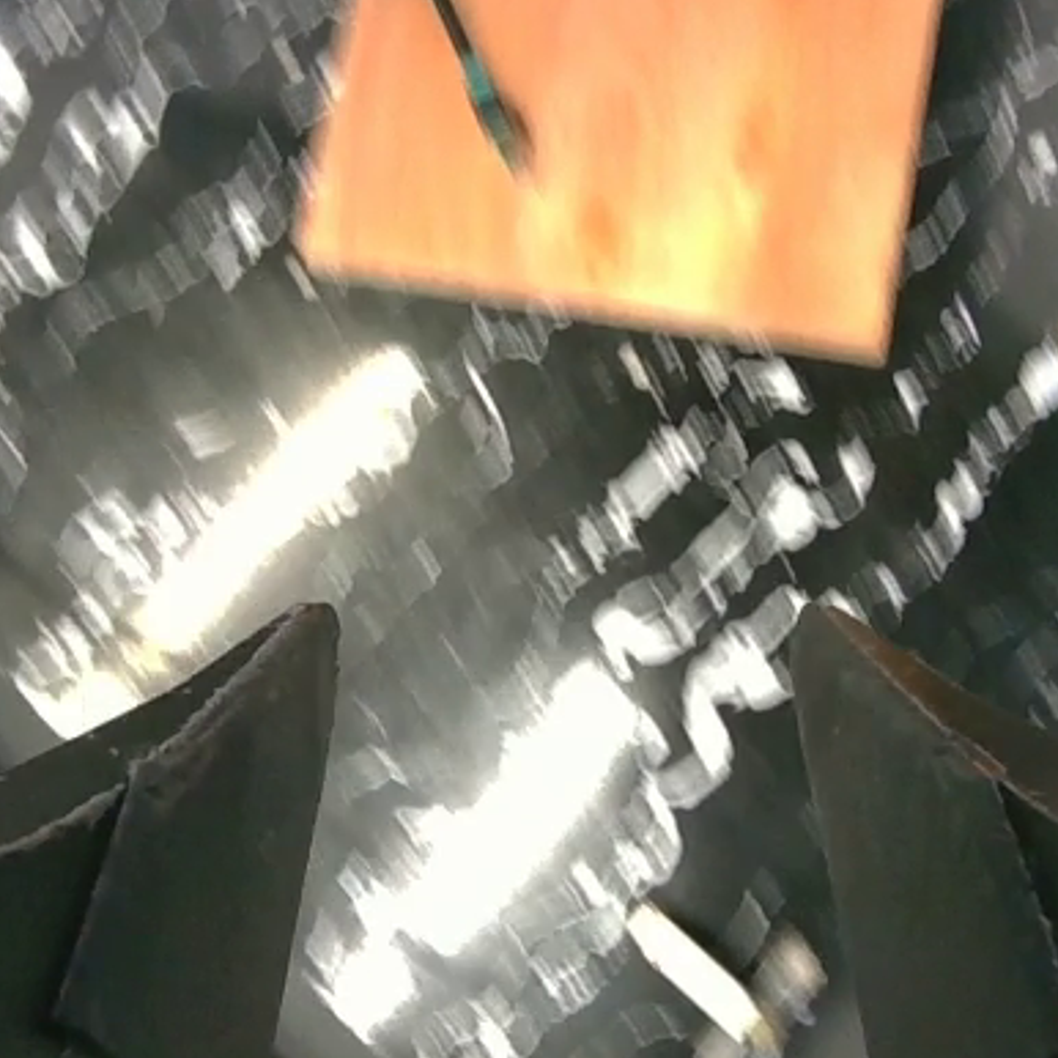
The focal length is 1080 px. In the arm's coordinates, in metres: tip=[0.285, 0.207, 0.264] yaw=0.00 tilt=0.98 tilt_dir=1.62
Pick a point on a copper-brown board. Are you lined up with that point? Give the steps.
Copper-brown board: pixel (708, 50)
Going straight down, the gripper lands at: (624, 607)
Gap right in the image ≈ 0.035 m
Gap up in the image ≈ 0.208 m
Image right, in the arm's axes = (cos(yaw), sin(yaw)) = (cos(0.00), sin(0.00)) = (1.000, 0.000)
Image up, in the arm's axes = (-sin(yaw), cos(yaw)) = (0.000, 1.000)
Move = gap right × image right + gap up × image up = 0.035 × (1.000, 0.000) + 0.208 × (0.000, 1.000) = (0.035, 0.208) m
Goal = tip + move = (0.285, 0.207) + (0.035, 0.208) = (0.320, 0.415) m
Length of the move = √(0.035² + 0.208²) = 0.211 m
Lined up (within 0.02 m)? 0.211 ≥ 0.02, so no
